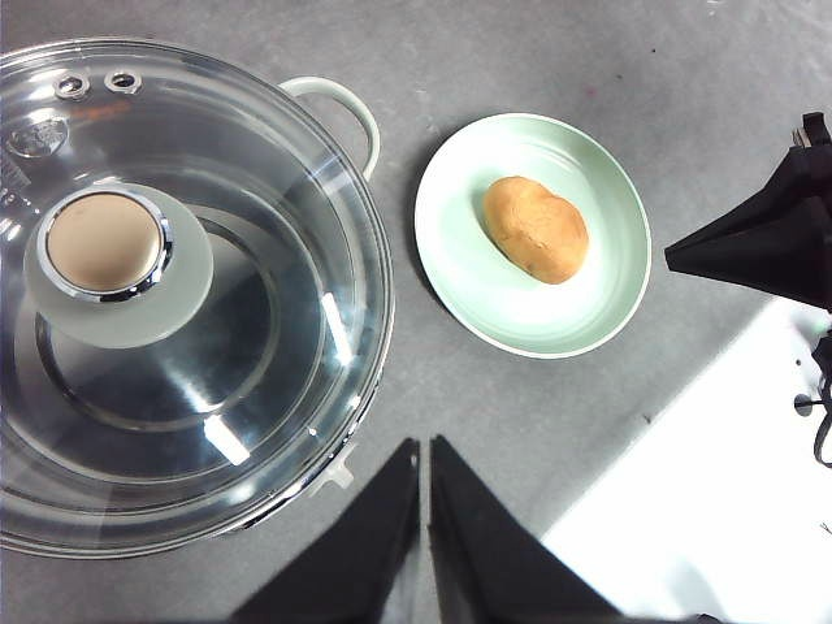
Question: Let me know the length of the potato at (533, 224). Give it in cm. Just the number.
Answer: 9.4

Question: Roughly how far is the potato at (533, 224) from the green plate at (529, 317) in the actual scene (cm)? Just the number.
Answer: 7.8

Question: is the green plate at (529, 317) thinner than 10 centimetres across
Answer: No.

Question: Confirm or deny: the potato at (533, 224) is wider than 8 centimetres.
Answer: No.

